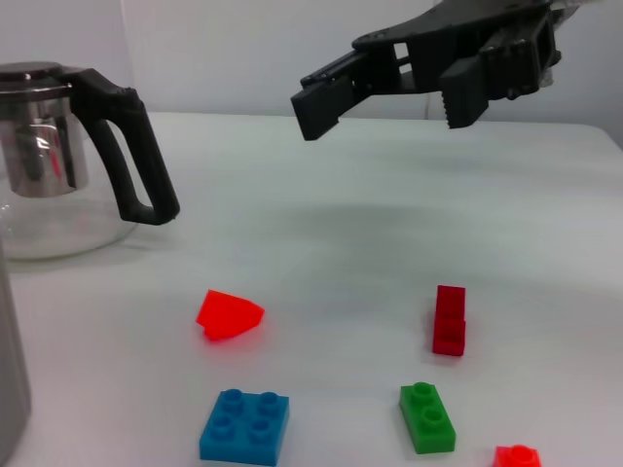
Please give distance of the table at (380, 165) from the surface at (315, 326). [millimeters]
=> 290 mm.
Measure the straight-line distance from the surface at (604, 412) to the surface at (541, 282). [millimeters]
=> 117 mm.
Which is closer to where the photo was taken from, the surface at (315, 326) or the table at (380, 165)?
=> The surface at (315, 326).
Depth order question: does the surface at (320, 416) come after the surface at (541, 282) going away from the camera?
=> No.
camera to the surface at (156, 280) distance pls
[millimeters]
=> 382 mm.
What depth would a depth sensor at the camera report for the surface at (55, 367) (millimeters)?
=> 302 mm.
Now determine: the surface at (145, 340) or the surface at (604, 412), which is farther from the camera?
=> The surface at (145, 340).
